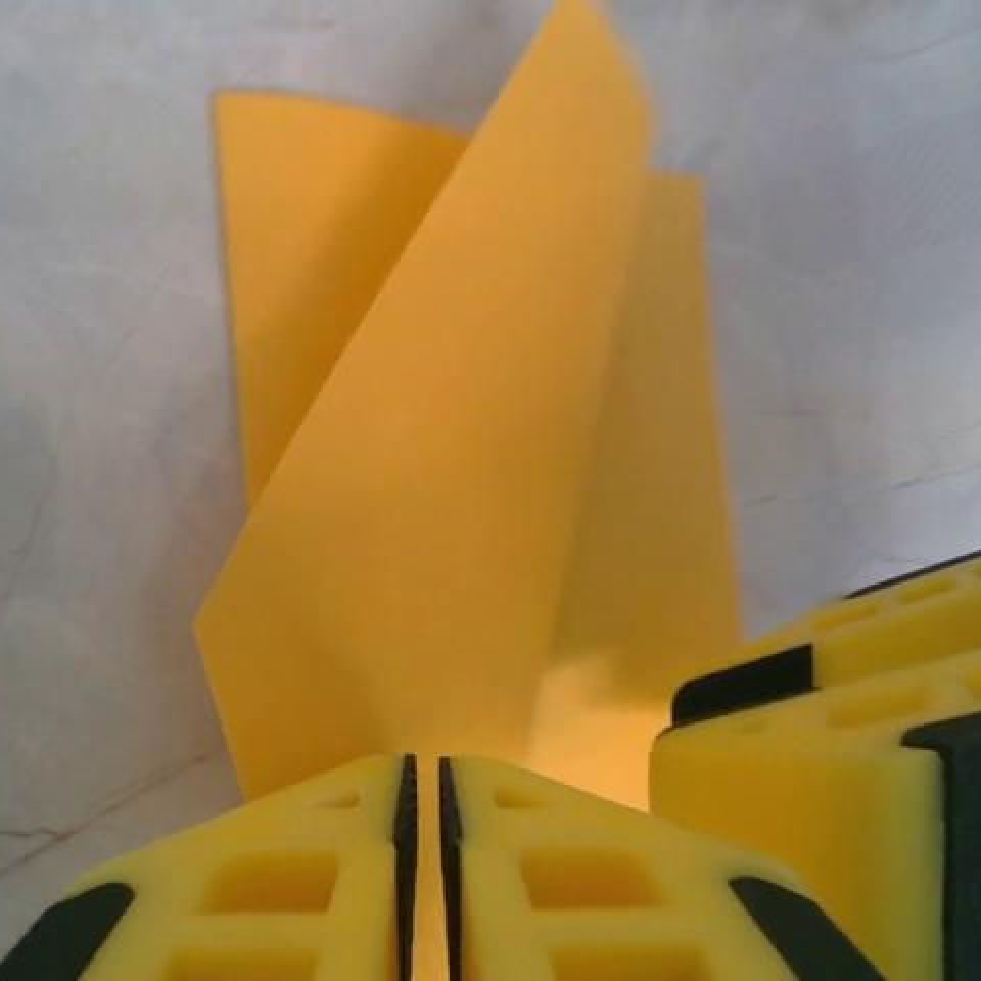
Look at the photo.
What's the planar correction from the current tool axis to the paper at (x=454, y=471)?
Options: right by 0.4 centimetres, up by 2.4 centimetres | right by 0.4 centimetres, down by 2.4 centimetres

right by 0.4 centimetres, up by 2.4 centimetres

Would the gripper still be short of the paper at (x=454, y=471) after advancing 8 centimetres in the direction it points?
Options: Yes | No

No

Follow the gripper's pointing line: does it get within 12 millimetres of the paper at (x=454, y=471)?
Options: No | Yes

No

